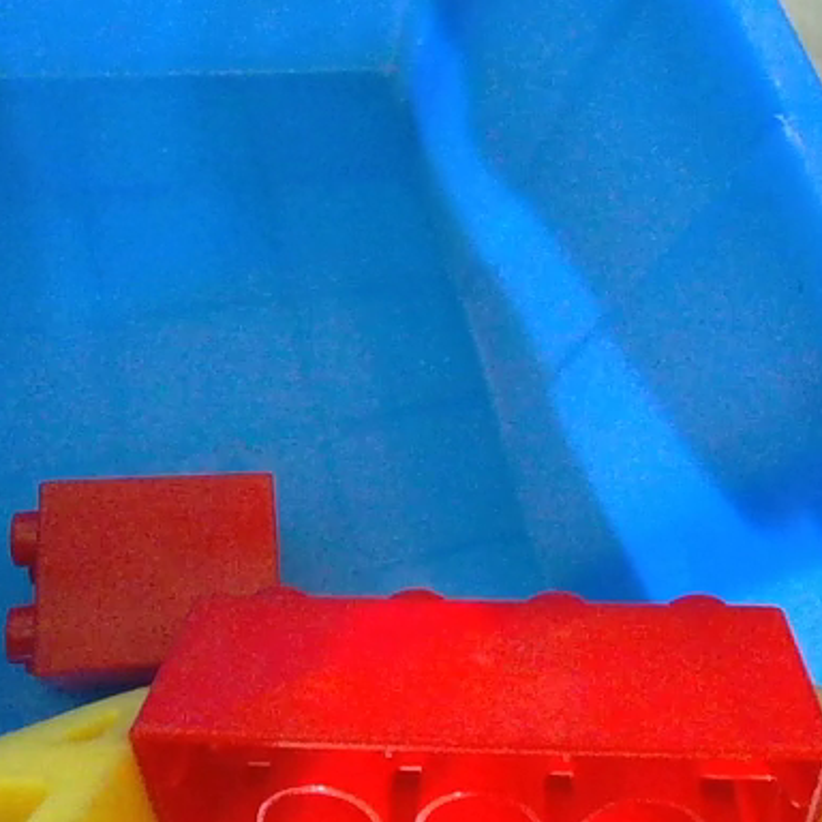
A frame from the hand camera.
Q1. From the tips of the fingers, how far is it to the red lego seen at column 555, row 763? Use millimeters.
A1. 24 mm.

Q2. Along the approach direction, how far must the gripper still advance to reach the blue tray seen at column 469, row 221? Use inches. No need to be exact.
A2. 5 in.

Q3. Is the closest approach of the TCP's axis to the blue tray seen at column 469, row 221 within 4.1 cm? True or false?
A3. True.

